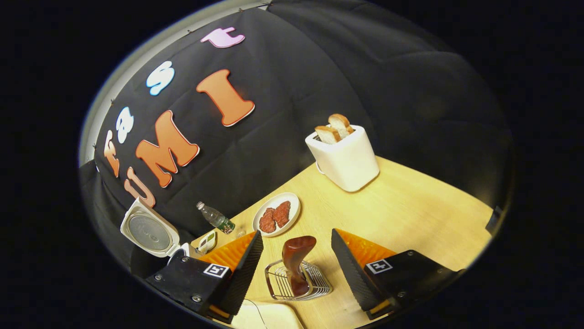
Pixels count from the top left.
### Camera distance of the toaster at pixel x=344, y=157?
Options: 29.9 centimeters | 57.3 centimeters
29.9 centimeters

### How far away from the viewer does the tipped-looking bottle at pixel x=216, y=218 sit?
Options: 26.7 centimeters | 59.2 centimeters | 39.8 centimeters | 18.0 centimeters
39.8 centimeters

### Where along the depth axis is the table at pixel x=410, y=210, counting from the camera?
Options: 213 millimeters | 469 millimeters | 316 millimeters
213 millimeters

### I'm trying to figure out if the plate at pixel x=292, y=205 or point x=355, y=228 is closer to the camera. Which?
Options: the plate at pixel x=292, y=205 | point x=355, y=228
point x=355, y=228

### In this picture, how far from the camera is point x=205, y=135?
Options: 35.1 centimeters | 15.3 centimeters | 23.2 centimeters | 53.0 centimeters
53.0 centimeters

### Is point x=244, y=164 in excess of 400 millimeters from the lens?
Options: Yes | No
Yes

